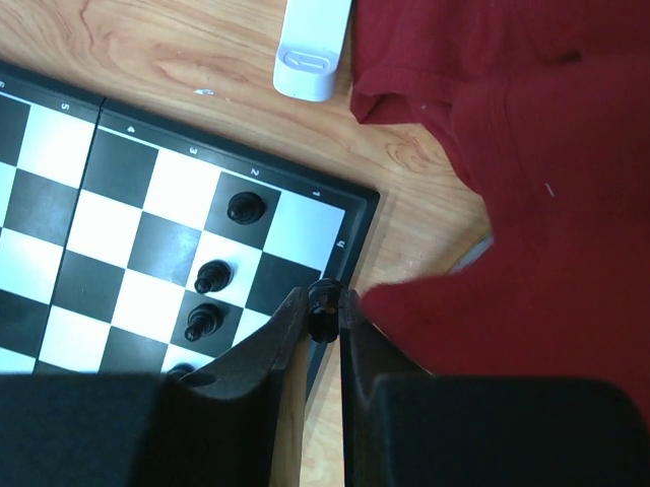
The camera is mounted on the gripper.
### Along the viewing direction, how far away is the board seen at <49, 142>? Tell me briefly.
Approximately 21.7 cm.

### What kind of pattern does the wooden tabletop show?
It shows a light brown wood grain with wavy lines.

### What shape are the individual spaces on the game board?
Square

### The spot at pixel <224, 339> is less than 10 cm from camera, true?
No.

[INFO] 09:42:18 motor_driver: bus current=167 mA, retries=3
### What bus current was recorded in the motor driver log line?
167 mA

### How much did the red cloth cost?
The photo can't tell us what the red cloth cost.

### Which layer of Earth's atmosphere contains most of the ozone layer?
Most of the ozone layer is found in the stratosphere.

